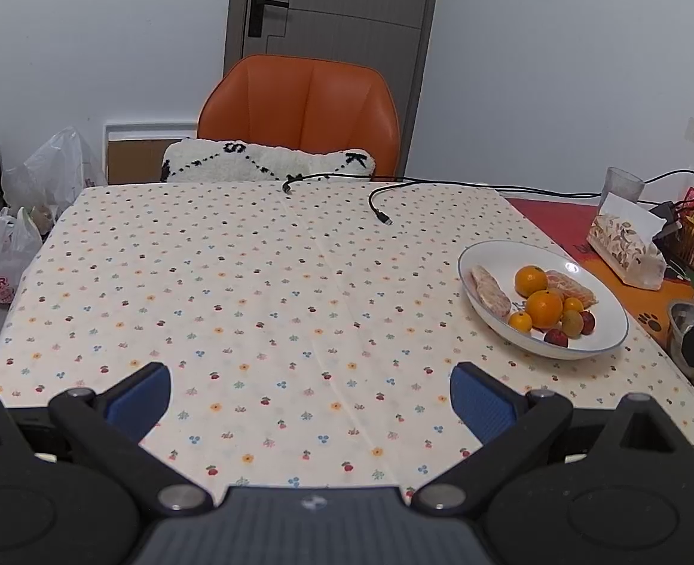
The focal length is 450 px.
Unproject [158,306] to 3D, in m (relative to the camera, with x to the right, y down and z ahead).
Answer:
(-0.174, 0.023, 0.385)

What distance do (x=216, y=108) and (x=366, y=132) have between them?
354 mm

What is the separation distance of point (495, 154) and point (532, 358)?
1.232m

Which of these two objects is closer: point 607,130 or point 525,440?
point 525,440

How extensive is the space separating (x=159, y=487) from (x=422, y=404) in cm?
29.9

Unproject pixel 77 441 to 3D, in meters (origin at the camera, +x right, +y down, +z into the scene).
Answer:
(-0.051, 0.032, 0.071)

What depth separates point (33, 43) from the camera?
123.2cm

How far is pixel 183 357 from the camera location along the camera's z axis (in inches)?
13.37

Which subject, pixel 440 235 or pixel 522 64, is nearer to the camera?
pixel 440 235

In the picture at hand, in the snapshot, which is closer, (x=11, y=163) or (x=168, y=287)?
(x=168, y=287)

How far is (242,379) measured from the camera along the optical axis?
0.332m

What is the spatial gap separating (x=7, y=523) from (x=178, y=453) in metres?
0.243

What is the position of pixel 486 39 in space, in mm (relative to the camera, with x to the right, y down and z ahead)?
(530, -881, 1410)

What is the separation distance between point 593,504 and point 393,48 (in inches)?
79.02

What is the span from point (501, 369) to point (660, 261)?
0.399m

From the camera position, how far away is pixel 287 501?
2.35 inches

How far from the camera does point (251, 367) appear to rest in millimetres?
344

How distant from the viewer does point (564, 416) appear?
0.086 metres

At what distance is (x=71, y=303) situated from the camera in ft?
1.181

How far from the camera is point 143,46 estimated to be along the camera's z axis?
142.6 cm

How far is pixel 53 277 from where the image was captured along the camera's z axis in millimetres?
386

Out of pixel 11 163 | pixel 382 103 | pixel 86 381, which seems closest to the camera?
pixel 86 381

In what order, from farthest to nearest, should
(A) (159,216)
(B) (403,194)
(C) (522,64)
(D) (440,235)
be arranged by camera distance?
1. (C) (522,64)
2. (B) (403,194)
3. (D) (440,235)
4. (A) (159,216)
